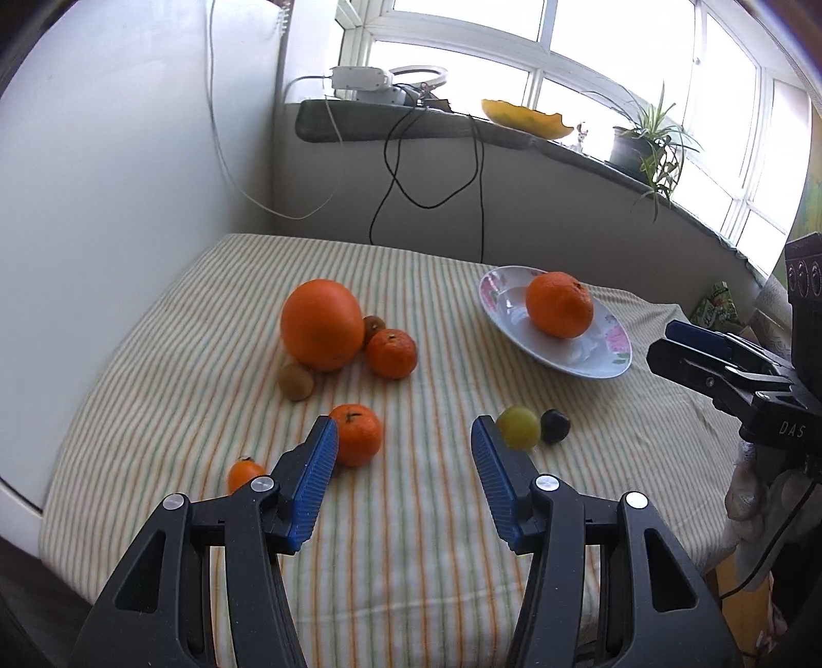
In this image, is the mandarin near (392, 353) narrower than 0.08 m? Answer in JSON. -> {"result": true}
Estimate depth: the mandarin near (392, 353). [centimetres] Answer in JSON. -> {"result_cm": 22.8}
